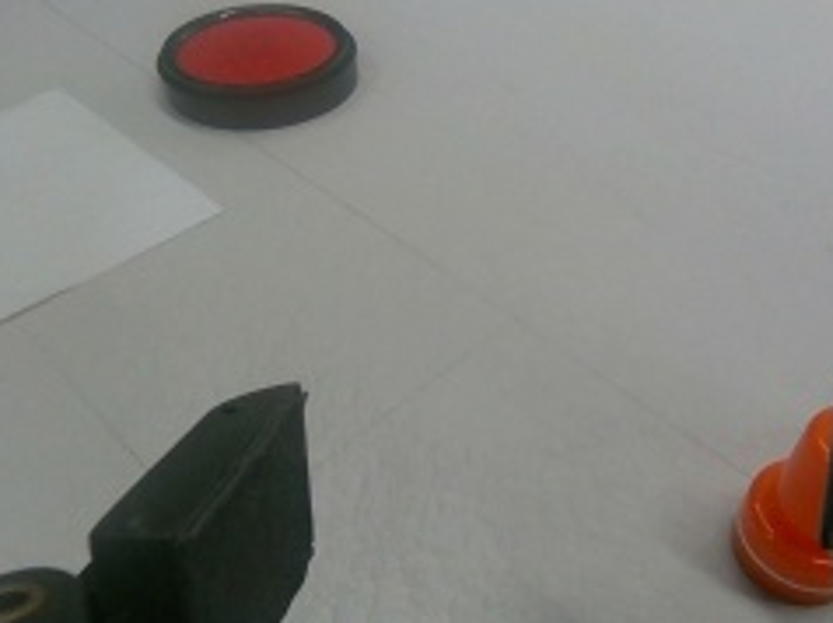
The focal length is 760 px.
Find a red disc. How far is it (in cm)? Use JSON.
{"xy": [250, 50], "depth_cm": 26.8}
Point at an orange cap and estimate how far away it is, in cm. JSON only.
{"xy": [785, 561], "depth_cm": 14.3}
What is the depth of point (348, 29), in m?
0.30
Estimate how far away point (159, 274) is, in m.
0.21
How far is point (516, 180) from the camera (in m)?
0.24
